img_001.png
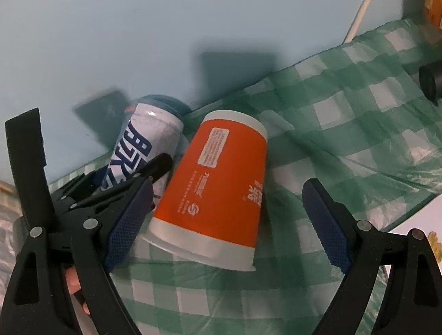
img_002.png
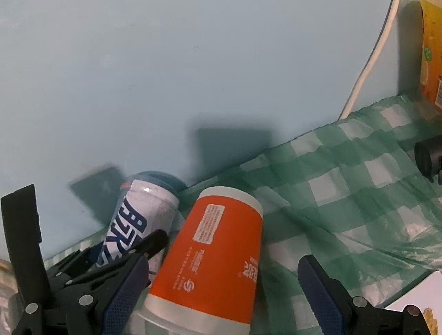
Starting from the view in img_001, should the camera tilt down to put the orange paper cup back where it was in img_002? No
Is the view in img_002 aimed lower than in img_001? No
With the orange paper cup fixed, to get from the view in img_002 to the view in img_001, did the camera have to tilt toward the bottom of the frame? Yes
